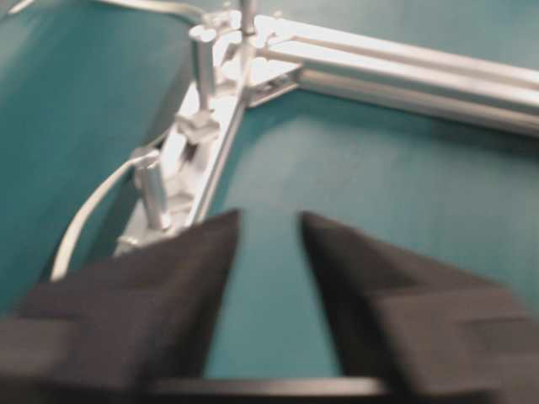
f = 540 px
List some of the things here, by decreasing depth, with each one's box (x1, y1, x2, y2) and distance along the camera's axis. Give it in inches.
aluminum profile frame: [259, 16, 539, 136], 13.1 in
white cable: [51, 160, 132, 282], 11.1 in
silver metal post: [189, 25, 216, 110], 10.4 in
silver metal post: [131, 147, 172, 231], 8.9 in

